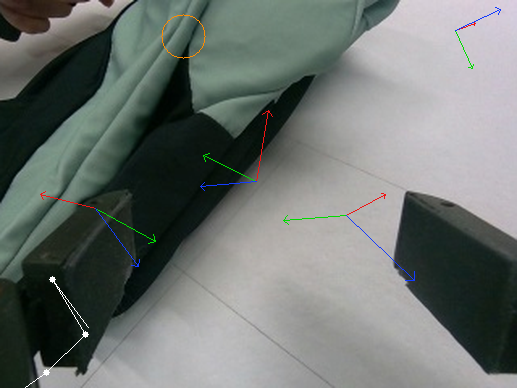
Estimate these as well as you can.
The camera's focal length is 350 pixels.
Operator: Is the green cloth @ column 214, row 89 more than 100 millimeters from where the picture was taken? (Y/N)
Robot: Y
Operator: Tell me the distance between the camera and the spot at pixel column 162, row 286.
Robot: about 160 millimeters
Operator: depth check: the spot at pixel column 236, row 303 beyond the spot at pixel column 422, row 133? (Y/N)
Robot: N
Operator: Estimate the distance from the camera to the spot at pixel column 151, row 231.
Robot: about 156 millimeters
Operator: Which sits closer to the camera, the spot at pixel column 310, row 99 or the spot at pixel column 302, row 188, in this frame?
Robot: the spot at pixel column 302, row 188
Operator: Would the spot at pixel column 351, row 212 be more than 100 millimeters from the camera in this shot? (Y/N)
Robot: Y
